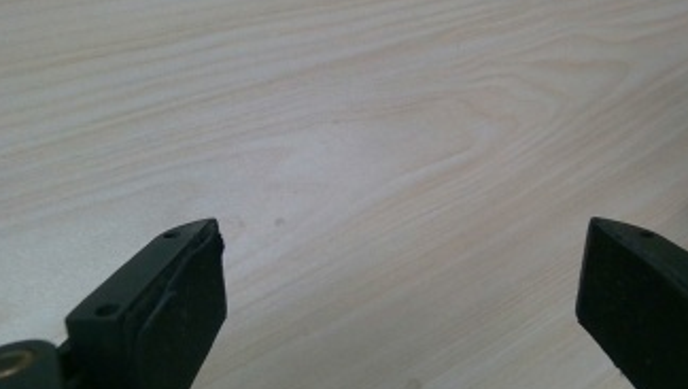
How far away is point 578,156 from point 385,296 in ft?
0.427

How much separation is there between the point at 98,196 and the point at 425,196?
130 mm

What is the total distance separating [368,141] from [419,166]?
0.085 ft

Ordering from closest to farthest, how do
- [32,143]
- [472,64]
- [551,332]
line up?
[32,143]
[551,332]
[472,64]

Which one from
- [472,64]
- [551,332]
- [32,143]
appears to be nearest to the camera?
[32,143]

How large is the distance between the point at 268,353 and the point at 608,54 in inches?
9.59

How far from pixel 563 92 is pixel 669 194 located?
0.272 ft

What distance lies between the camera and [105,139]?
0.568 ft

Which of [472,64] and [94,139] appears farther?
[472,64]

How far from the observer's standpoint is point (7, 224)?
157 mm

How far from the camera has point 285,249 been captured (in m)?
0.181

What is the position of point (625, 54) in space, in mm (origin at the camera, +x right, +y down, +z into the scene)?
(163, -81, 264)

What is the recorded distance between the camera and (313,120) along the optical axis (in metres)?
0.199

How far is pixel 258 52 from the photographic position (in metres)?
0.199

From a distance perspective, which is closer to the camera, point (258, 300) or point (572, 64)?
point (258, 300)

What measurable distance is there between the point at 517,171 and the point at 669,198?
0.326 feet

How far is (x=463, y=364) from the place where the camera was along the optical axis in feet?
0.622

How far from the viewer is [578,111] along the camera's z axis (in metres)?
0.243

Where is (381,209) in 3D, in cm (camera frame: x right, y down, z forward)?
(1.6, 0.6, 19.7)

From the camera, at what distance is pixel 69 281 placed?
158 millimetres

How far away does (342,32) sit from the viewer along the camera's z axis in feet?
0.702

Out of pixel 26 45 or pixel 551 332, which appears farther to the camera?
pixel 551 332

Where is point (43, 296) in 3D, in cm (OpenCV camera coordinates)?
(-10.1, 3.4, 15.5)
